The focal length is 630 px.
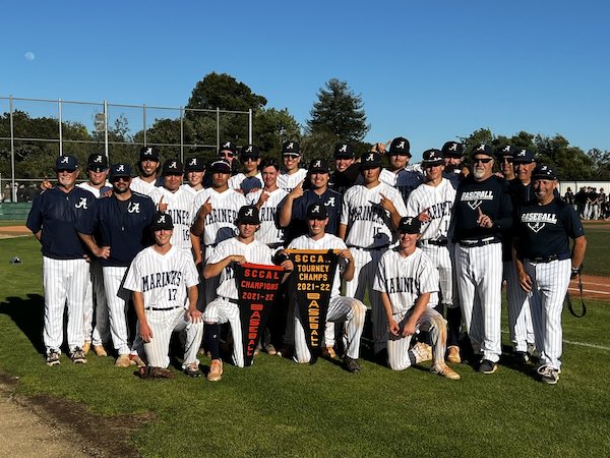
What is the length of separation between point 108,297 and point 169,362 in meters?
0.94

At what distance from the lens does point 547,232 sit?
5918 mm

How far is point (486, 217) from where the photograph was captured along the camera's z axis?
6.00m

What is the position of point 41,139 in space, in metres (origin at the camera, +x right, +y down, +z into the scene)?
(-12.52, -4.22, 30.09)

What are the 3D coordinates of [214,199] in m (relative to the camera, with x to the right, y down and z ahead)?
(-1.02, -0.32, 7.09)

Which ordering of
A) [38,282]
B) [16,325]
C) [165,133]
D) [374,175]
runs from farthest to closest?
[165,133] > [38,282] > [16,325] > [374,175]

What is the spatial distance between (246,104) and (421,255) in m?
67.7

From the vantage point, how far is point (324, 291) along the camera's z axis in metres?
6.50

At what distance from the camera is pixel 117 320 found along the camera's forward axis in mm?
6492

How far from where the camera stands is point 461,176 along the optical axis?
7258 mm

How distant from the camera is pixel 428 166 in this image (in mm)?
6609

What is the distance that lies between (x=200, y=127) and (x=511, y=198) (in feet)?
95.4

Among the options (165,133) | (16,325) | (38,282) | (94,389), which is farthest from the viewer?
(165,133)

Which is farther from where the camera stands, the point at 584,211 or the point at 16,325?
the point at 584,211

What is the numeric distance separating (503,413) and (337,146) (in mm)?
3585

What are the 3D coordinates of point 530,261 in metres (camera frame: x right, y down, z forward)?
(2.15, 0.31, 6.07)

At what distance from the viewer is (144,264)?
612 centimetres

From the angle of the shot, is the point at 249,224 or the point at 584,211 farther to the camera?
the point at 584,211

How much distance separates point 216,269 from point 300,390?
1.53 metres

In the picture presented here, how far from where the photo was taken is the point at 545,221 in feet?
19.4

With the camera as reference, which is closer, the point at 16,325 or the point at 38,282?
the point at 16,325

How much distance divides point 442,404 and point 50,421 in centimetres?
308

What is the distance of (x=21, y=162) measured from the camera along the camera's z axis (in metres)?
30.9
